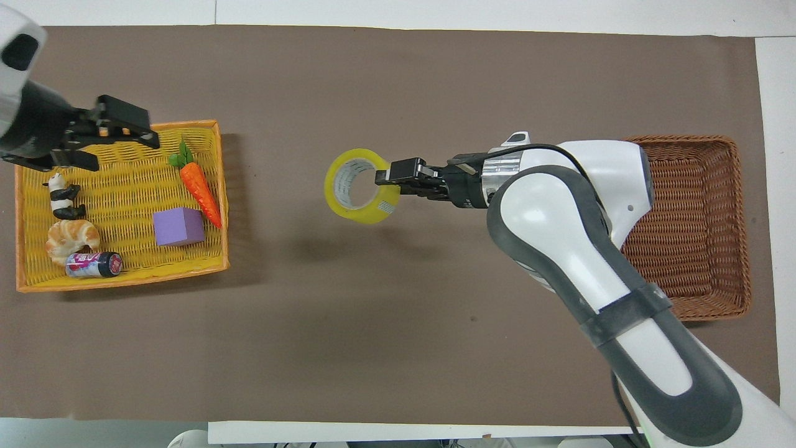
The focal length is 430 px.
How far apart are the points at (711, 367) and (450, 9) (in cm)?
81.4
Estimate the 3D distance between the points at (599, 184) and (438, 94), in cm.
50.3
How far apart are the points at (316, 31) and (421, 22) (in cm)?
21.9
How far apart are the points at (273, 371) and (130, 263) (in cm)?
35.3
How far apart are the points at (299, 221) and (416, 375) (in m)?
0.381
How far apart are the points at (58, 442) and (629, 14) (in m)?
2.236
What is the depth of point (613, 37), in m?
0.886
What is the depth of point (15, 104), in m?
0.373
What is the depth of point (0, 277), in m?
0.834
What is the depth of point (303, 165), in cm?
86.6
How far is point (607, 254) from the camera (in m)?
0.345
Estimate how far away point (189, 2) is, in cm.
89.3
